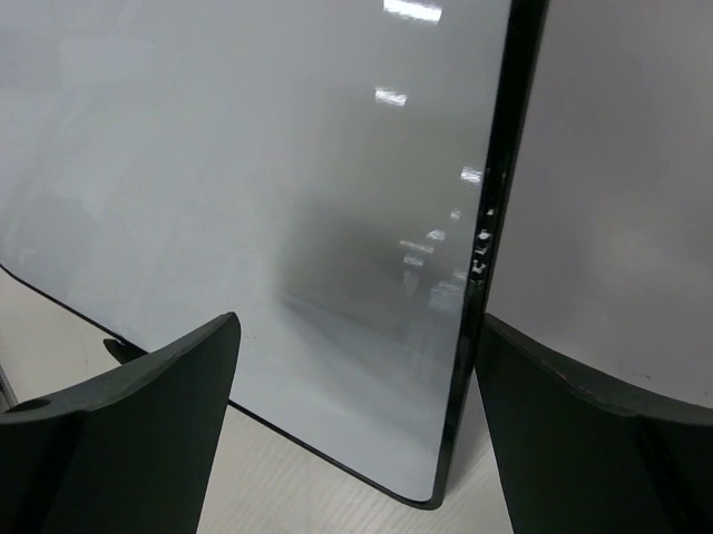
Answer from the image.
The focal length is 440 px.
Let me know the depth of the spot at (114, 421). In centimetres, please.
7.4 centimetres
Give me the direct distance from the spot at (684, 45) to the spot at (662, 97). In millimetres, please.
20 millimetres
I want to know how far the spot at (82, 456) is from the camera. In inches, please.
2.6 inches
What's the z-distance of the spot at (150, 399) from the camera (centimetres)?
8.6 centimetres
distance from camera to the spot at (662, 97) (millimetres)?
166 millimetres
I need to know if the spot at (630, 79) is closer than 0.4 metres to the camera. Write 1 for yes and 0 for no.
1
